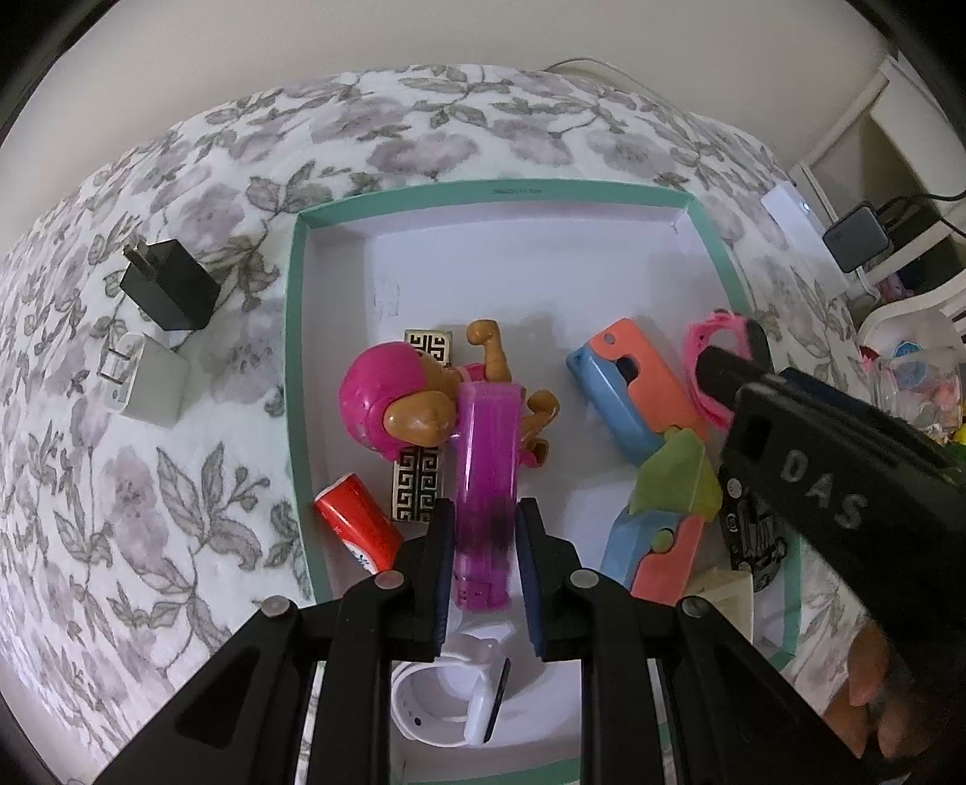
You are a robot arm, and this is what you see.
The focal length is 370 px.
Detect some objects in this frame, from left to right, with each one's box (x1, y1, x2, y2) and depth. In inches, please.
teal-rimmed white box: [285, 180, 801, 785]; 6.4 in
red small can: [314, 473, 403, 574]; 5.1 in
black toy car: [718, 466, 788, 592]; 5.6 in

